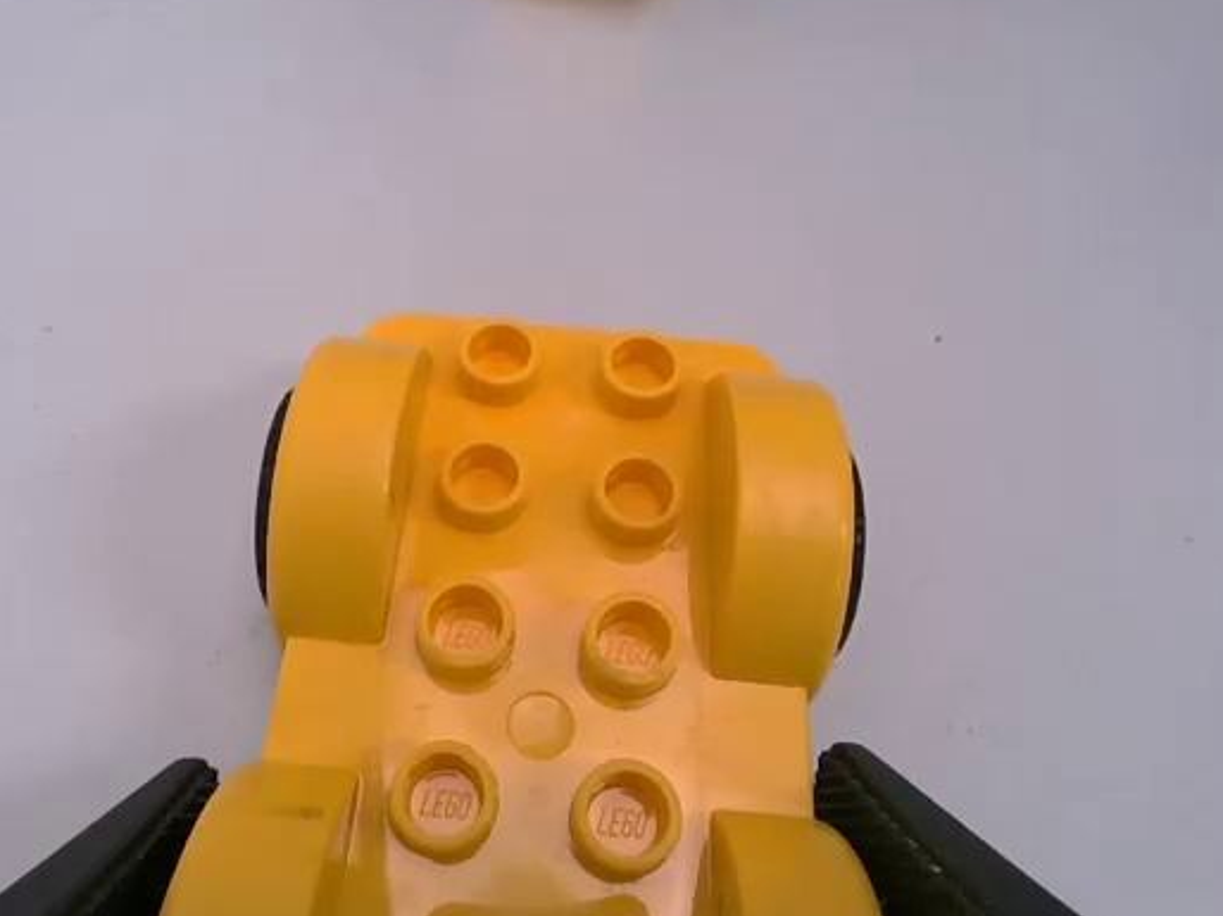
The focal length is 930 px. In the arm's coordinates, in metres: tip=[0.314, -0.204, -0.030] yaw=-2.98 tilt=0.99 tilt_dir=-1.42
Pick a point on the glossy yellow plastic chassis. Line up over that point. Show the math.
Glossy yellow plastic chassis: pixel (538, 660)
Going straight down, the gripper lands at: (515, 805)
Offset right in the image ≈ 0.003 m
Offset up in the image ≈ 0.010 m
Image right, in the arm's axes = (cos(yaw), sin(yaw)) = (cos(-2.98), sin(-2.98)) = (-0.987, -0.161)
Image up, in the arm's axes = (-sin(yaw), cos(yaw)) = (0.161, -0.987)
Move = offset right × image right + offset up × image up = 0.003 × (-0.987, -0.161) + 0.010 × (0.161, -0.987) = (-0.001, -0.010) m
Goal = tip + move = (0.314, -0.204) + (-0.001, -0.010) = (0.313, -0.214) m
Length of the move = √((-0.001)² + (-0.010)²) = 0.010 m
Lined up to begin with (within 0.02 m)? 0.010 < 0.02, so yes
